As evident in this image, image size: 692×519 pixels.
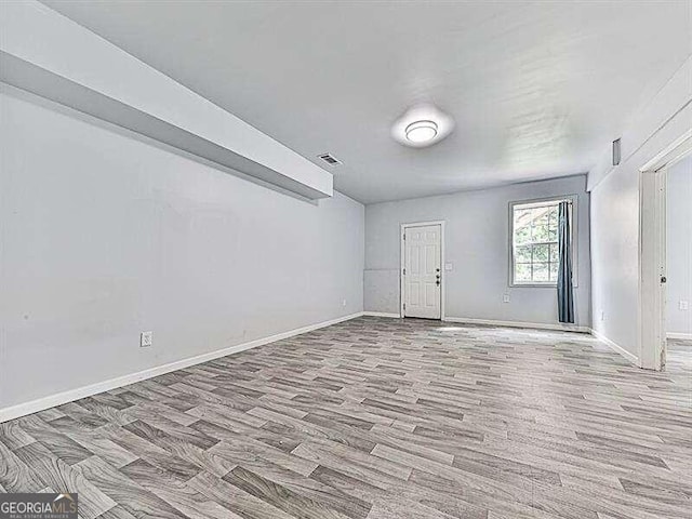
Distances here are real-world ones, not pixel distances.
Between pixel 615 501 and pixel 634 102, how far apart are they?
3.37 metres

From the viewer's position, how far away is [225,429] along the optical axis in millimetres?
2031

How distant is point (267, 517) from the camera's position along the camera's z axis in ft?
4.29

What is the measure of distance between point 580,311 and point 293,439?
5.47 m

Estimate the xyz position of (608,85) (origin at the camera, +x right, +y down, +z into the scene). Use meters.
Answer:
(2.25, -1.49, 2.76)

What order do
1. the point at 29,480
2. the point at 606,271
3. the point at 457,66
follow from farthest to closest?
the point at 606,271 → the point at 457,66 → the point at 29,480

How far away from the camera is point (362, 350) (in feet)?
13.3

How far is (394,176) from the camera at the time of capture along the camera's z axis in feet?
17.7

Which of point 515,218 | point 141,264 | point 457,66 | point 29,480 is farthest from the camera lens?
point 515,218

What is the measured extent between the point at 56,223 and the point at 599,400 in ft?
14.3

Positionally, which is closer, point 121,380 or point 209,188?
point 121,380

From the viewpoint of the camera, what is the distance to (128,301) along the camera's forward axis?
2.85 metres

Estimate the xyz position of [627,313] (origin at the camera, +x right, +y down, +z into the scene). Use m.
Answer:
(3.25, 0.62, 3.71)

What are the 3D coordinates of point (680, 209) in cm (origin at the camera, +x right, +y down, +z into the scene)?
(500, -75, 480)

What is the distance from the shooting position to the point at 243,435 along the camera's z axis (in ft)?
6.46

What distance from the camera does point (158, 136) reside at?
302 centimetres

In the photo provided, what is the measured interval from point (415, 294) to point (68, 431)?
5.89 meters

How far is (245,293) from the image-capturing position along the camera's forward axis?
163 inches

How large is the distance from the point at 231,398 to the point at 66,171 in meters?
2.16

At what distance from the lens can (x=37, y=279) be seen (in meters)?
2.29

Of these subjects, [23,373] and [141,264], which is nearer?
[23,373]

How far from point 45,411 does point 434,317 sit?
591 cm

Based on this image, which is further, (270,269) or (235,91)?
(270,269)
